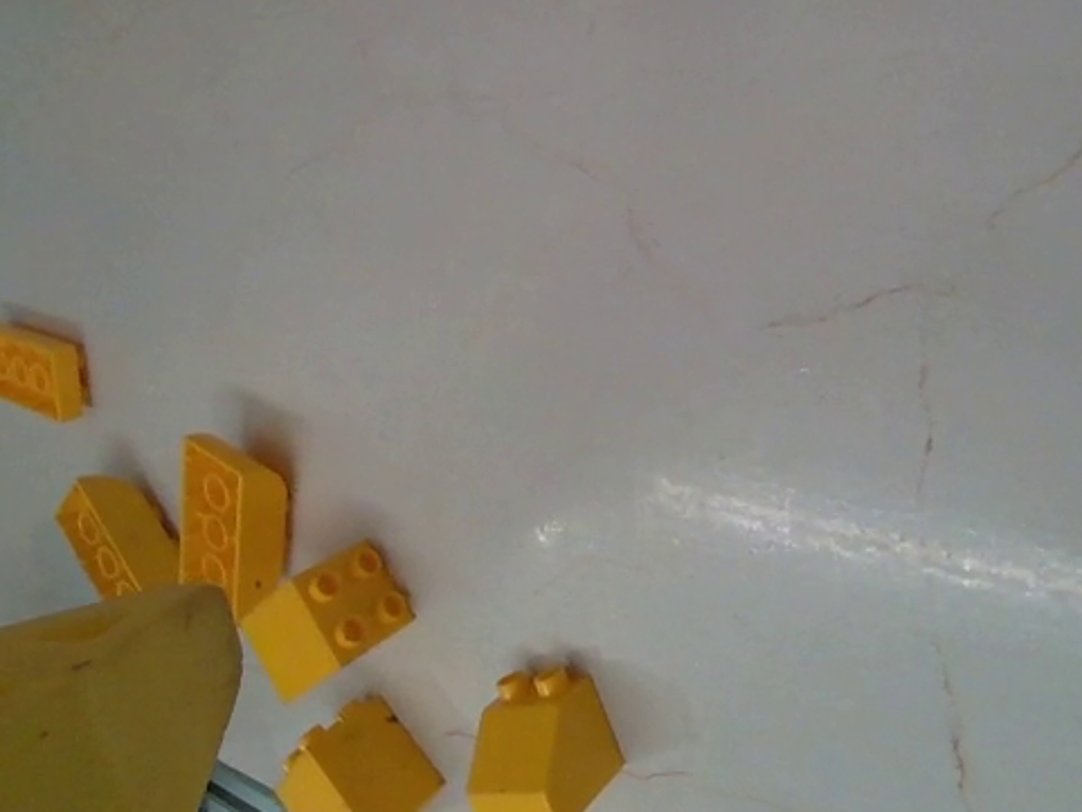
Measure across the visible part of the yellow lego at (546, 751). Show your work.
Actual size ≈ 4.1 cm
Opposite edges: (475, 751), (619, 751)
Size in the image = 619 - 475 = 144 px
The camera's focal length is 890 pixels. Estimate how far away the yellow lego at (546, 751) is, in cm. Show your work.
Distance from the camera = focal length * actual size / size in the image = 890 * 4.1 / 144 = 25.3 cm
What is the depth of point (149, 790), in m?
0.081
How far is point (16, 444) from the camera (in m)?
0.412
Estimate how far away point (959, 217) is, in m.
0.180
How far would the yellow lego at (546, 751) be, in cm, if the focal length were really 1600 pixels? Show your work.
Distance from the camera = focal length * actual size / size in the image = 1600 * 4.1 / 144 = 45.6 cm
